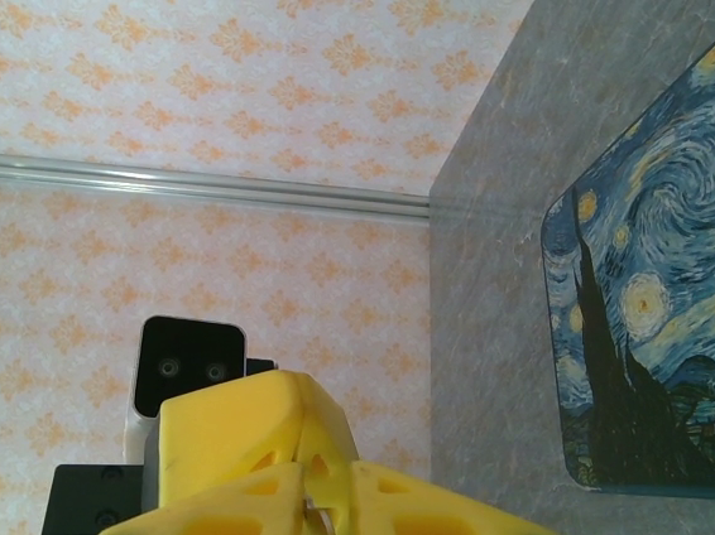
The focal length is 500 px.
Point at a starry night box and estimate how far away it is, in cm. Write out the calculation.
Position in the image: (634, 236)
Opposite edges: (634, 124), (634, 491)
Apparent span = 491 − 124 = 367 px
Physical span ≈ 13.0 cm
Depth = focal length × physical span ÷ apparent span = 500 × 13.0 ÷ 367 = 17.7 cm
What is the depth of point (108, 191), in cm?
80.3
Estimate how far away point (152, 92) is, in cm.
62.8
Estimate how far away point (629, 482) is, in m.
0.167
